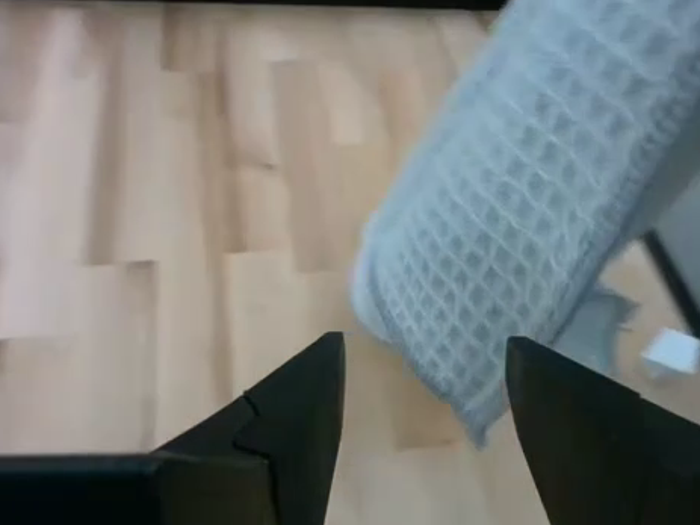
How far do you reckon the spot at pixel <173, 427> is from the spot at pixel <244, 94> in centimeters? Round it. Format: JSON
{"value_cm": 27}
How far away does the spot at pixel <173, 427> sit from the point where this was shot in centimeters? Round it. Format: JSON
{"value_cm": 27}
how far behind the spot at pixel <244, 94>, depth-wise, is the spot at pixel <386, 21> in centimeters? Round it. Format: JSON
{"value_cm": 7}
Looking at this photo, what's the depth of the spot at pixel <147, 279> in centimeters? Round it. Format: JSON
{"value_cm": 32}
Does the gap between the lens and the spot at pixel <254, 312> exceed 80 centimetres? Format: JSON
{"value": false}
distance camera the spot at pixel <319, 93>
Use centimeters. Round it. Format: JSON
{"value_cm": 42}
Please tell me the depth of the spot at pixel <274, 403> as seen from the camera. Use centimeters. Round it. Format: JSON
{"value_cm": 7}
